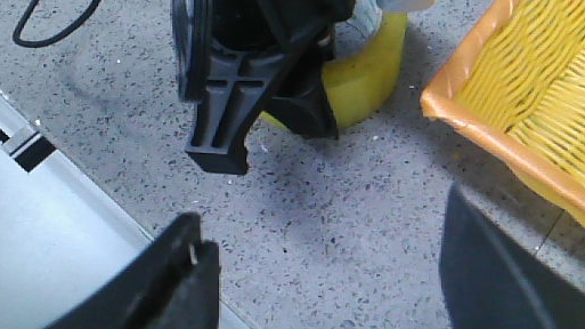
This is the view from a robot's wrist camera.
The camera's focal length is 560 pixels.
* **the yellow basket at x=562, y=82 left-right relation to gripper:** right
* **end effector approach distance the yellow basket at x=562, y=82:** 21.7 cm
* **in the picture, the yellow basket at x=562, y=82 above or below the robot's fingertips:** above
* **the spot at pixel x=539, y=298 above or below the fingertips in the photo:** below
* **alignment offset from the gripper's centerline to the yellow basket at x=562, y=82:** right: 14.2 cm and down: 3.9 cm
